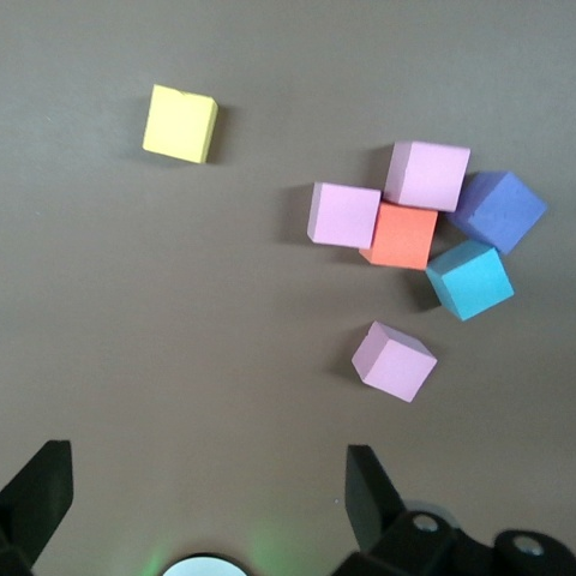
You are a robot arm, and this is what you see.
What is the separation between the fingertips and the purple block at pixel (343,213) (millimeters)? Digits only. 361
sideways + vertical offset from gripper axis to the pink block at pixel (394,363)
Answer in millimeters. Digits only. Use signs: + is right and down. (184, 47)
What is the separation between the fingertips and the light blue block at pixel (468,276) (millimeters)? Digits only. 424
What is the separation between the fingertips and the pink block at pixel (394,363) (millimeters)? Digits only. 403
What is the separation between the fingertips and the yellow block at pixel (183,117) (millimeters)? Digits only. 379
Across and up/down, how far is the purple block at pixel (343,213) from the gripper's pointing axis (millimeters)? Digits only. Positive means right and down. (116, -116)
